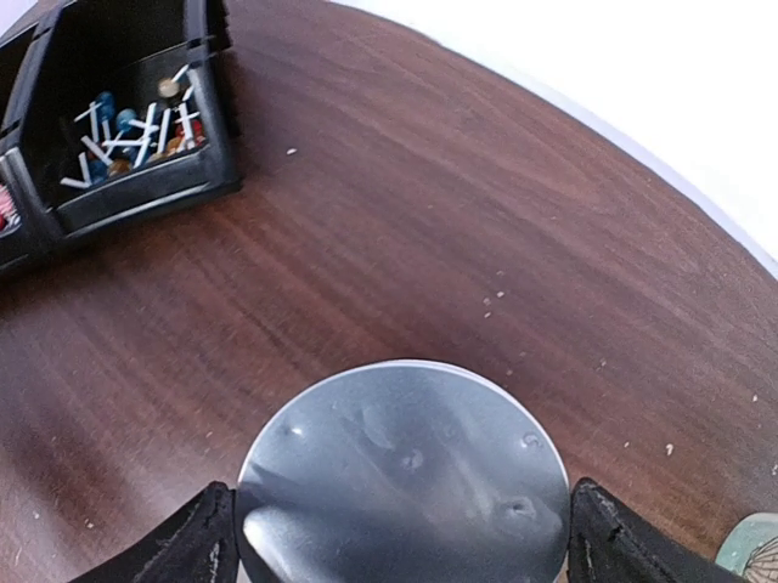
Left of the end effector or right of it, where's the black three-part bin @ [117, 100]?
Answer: left
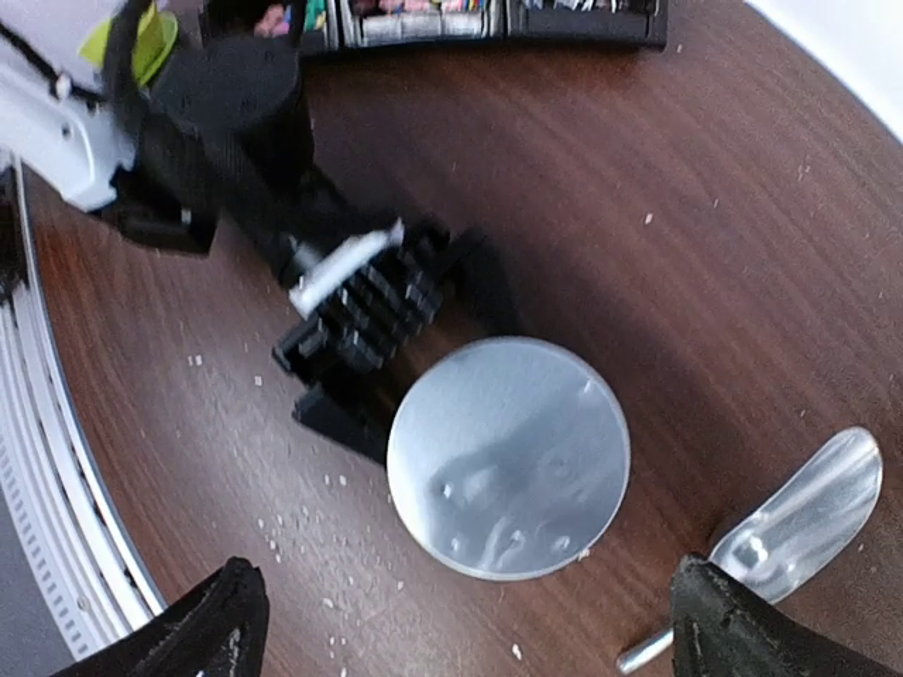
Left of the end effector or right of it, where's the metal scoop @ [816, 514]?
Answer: right
